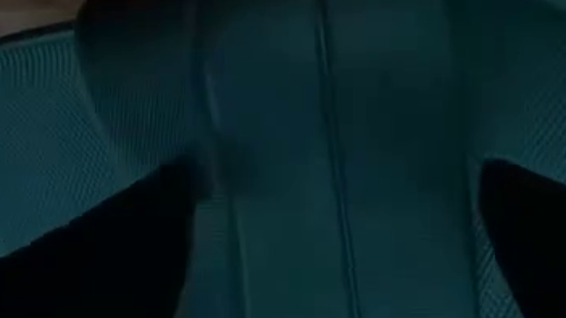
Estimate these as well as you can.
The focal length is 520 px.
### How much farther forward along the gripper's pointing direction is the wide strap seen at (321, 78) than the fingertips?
0.4 inches

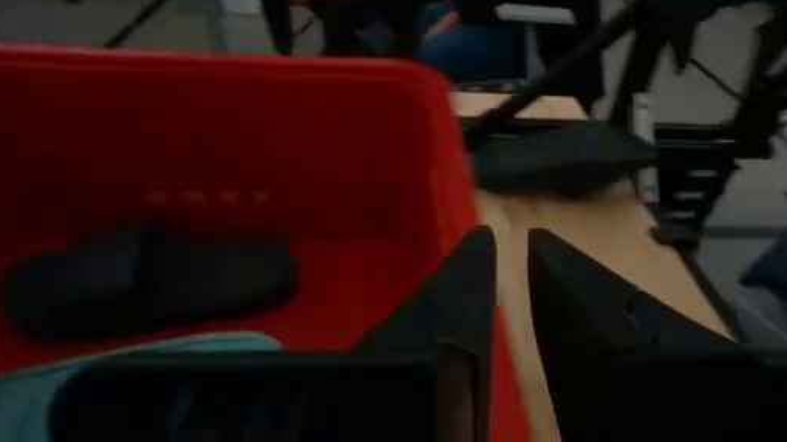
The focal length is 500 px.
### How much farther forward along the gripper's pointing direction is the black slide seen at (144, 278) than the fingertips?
10.2 inches

